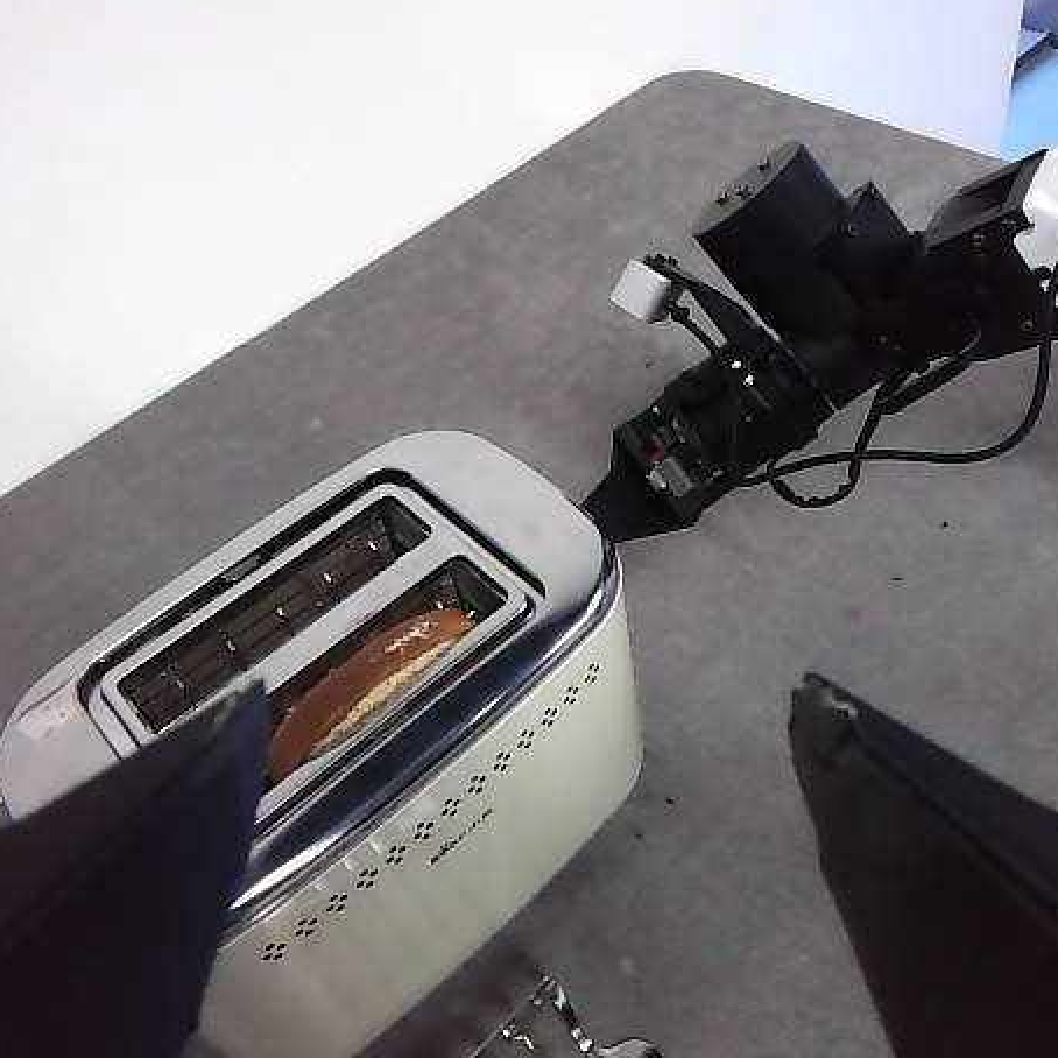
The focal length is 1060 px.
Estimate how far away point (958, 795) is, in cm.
9.7
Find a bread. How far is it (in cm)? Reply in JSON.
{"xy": [357, 690], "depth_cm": 41.6}
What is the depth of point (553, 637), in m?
0.421
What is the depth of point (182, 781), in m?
0.102
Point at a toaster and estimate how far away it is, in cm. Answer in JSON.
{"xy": [413, 835], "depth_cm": 40.5}
